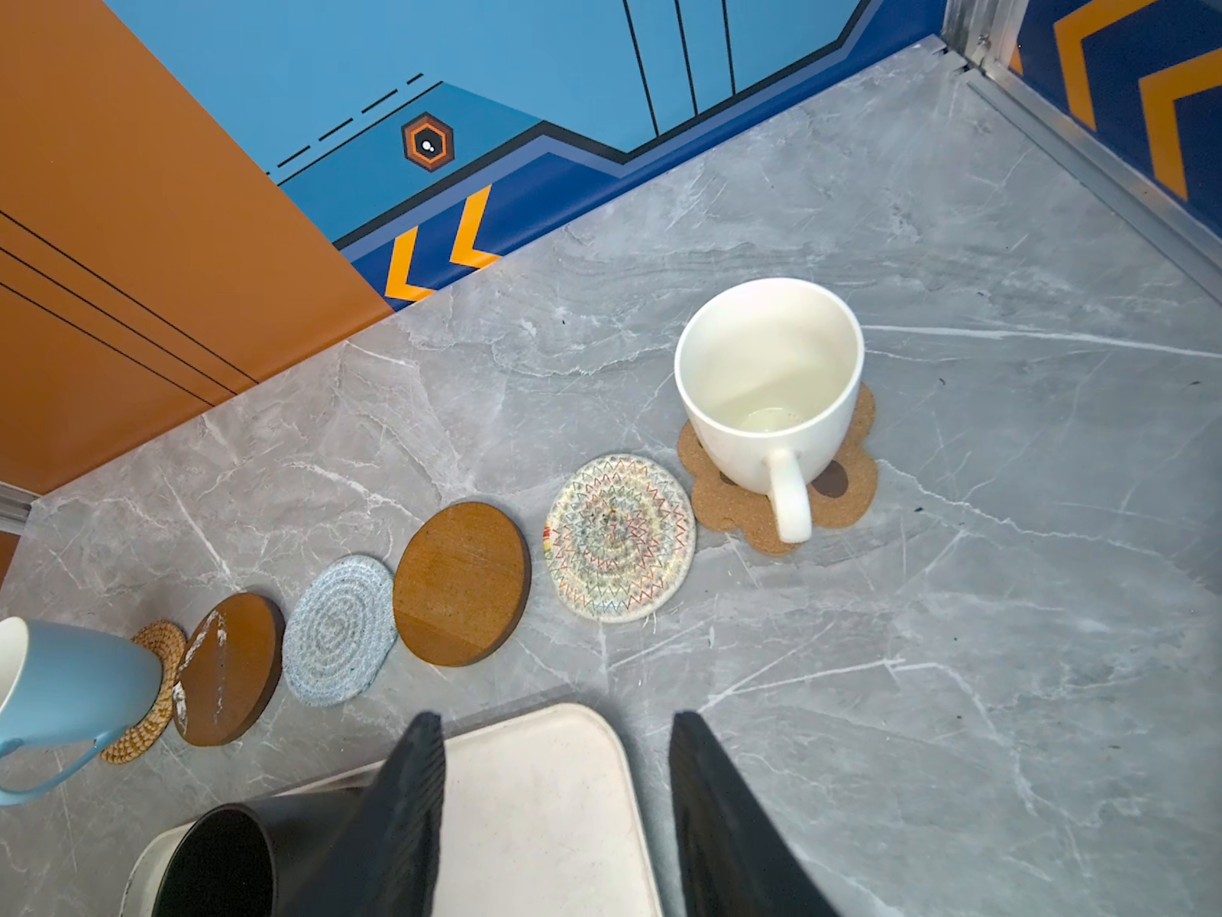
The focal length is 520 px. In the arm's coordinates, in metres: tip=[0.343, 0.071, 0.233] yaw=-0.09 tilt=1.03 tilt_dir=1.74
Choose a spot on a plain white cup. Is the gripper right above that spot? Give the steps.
Plain white cup: at (770, 388)
Going straight down, the gripper lands at: (725, 744)
Error right in the picture ≈ 0.059 m
Error up in the picture ≈ 0.171 m
Picture right, in the arm's axes = (cos(yaw), sin(yaw)) = (cos(-0.09), sin(-0.09)) = (0.996, -0.090)
Picture up, in the arm's axes = (-sin(yaw), cos(yaw)) = (0.090, 0.996)
Move = error right * picture right + error up * picture up = 0.059 * (0.996, -0.090) + 0.171 * (0.090, 0.996) = (0.074, 0.165) m
New position = tip + move = (0.343, 0.071) + (0.074, 0.165) = (0.417, 0.236) m
Distance to move = sqrt(0.074^2 + 0.165^2) = 0.181 m
Lined up (within 0.02 m)? 0.181 >= 0.02, so no
